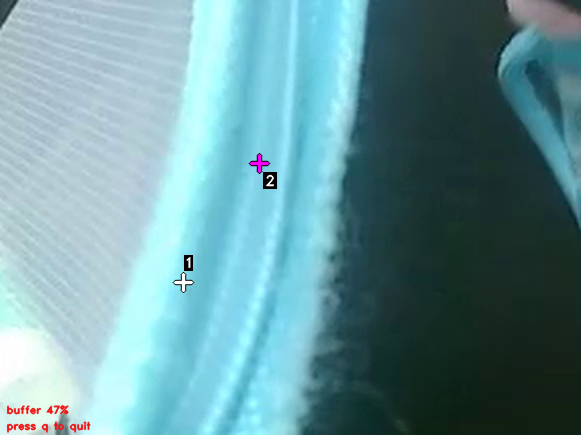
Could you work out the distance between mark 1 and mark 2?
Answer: Approximately 0.019 meters.
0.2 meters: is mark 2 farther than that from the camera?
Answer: No.
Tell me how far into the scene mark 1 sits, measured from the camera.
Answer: Approximately 0.102 meters.
